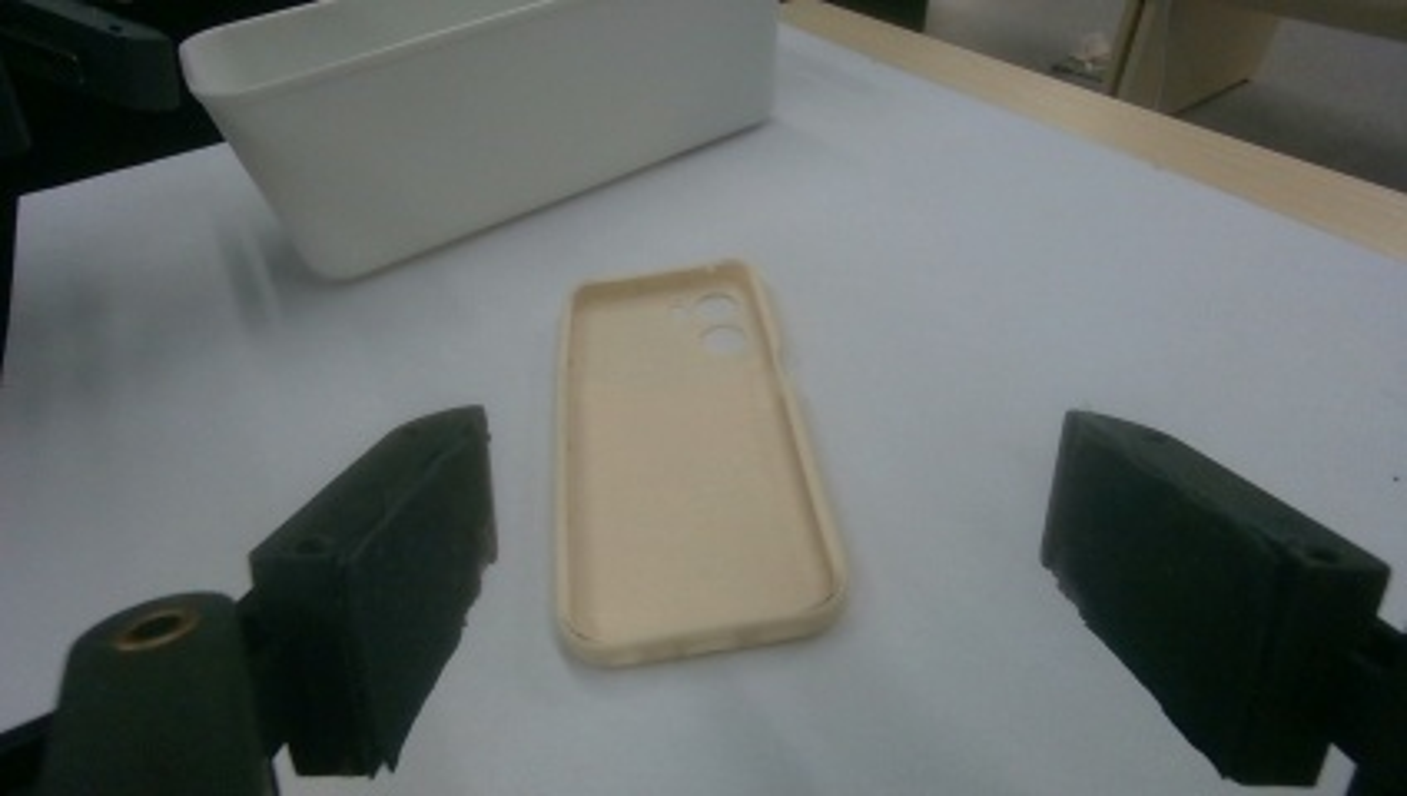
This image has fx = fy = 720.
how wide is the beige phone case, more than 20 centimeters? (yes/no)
No.

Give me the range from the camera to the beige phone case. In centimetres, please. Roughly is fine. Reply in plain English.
Maybe 22 centimeters.

